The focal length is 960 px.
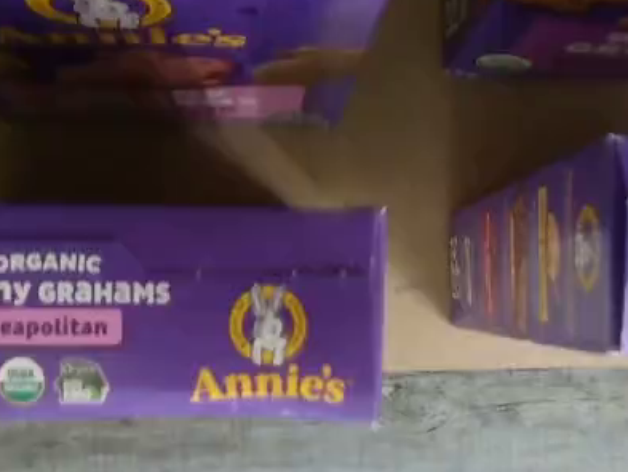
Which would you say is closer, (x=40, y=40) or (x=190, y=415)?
(x=190, y=415)

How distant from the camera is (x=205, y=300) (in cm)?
19.2

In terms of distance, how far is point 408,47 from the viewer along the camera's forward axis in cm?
40.4

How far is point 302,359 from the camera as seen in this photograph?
19.3 cm

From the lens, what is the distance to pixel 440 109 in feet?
1.322

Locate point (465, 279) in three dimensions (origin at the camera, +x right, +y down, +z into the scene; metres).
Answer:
(0.057, 0.016, 0.364)

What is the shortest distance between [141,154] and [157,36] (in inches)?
5.66

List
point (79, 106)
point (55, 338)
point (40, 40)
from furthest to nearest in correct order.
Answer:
point (79, 106) > point (40, 40) > point (55, 338)

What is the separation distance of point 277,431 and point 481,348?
0.385 ft

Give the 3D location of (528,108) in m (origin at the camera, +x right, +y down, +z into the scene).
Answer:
(0.087, -0.052, 0.403)

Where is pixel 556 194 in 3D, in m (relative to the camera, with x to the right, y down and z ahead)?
(0.060, -0.010, 0.243)

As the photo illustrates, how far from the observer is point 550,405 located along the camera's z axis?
1.526 feet

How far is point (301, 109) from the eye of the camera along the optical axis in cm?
35.9

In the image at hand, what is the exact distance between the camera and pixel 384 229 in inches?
7.86

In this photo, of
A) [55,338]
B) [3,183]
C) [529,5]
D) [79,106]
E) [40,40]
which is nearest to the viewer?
[55,338]

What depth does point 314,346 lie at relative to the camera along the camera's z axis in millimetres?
193

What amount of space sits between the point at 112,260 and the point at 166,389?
0.028 m

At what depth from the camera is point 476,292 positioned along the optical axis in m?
0.343

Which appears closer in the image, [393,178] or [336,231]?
[336,231]

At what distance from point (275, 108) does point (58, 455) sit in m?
0.215

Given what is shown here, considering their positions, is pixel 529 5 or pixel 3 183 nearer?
pixel 529 5

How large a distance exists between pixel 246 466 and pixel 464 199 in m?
0.168

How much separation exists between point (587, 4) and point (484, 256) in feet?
0.280
